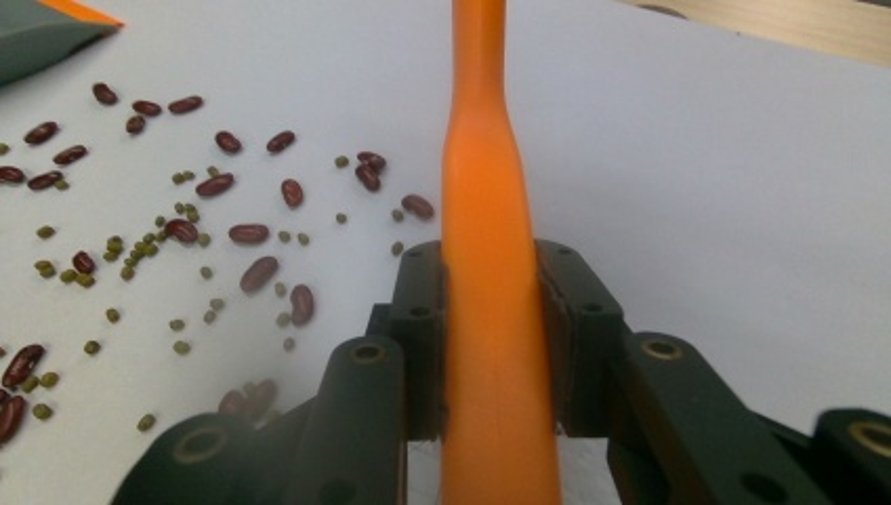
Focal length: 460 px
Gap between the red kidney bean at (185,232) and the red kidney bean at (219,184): 16 mm
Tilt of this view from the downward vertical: 32 deg
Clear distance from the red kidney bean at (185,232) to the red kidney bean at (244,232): 15 mm
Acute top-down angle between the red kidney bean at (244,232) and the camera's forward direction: 87 deg
